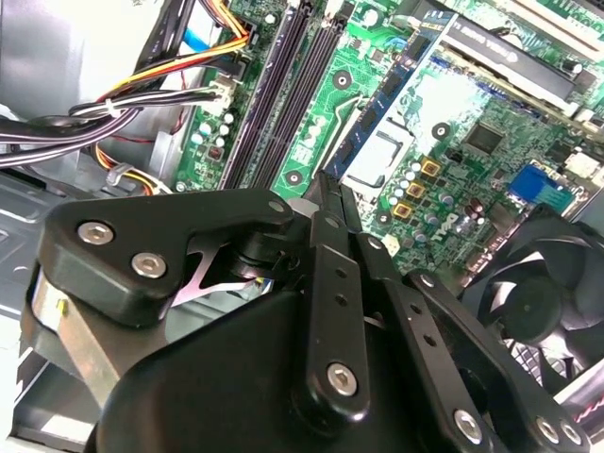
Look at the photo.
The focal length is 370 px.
Seen from the camera, the spot at pixel x=278, y=176 lies at a depth of 27.3 cm.
The range from the camera to the spot at pixel x=520, y=155 is 25.7 cm.
The depth of the spot at pixel x=409, y=293 is 10.2 cm.
